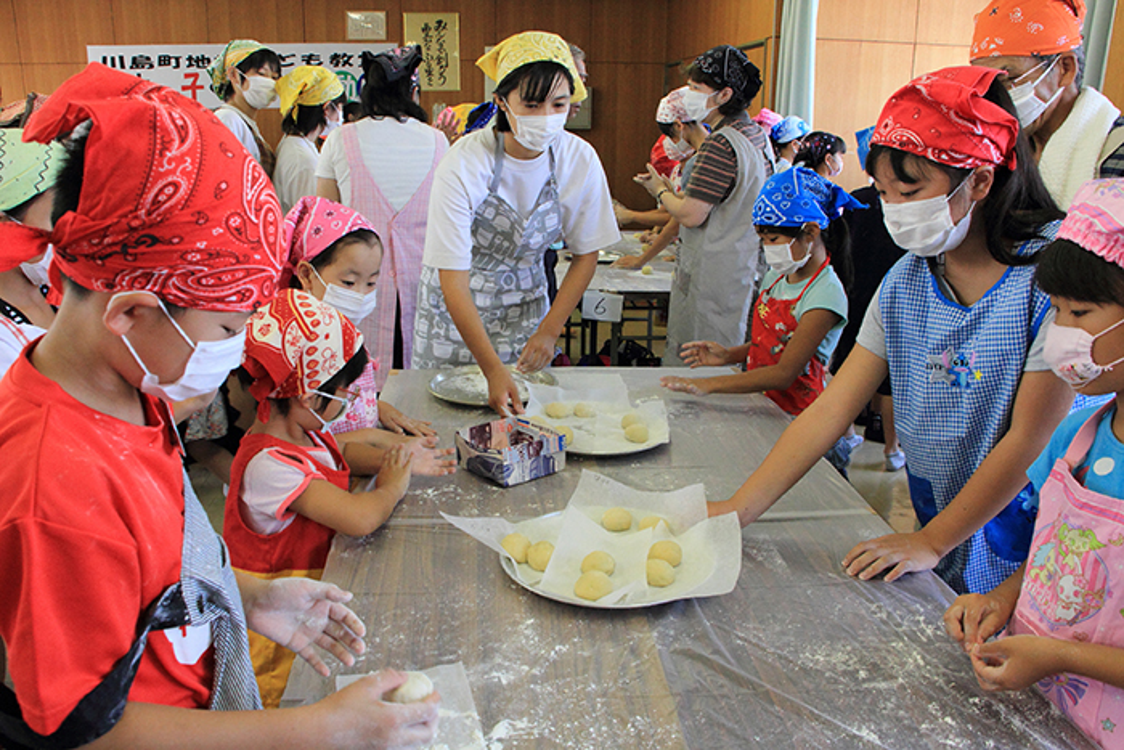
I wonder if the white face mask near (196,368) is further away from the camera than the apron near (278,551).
no
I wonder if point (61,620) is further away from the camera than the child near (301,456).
no
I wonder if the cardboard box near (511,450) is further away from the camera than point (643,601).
yes
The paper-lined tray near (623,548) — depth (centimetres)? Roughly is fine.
121 cm from the camera.
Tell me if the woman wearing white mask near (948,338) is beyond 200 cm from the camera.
no
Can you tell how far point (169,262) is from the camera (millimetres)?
Somewhere near 797 mm.
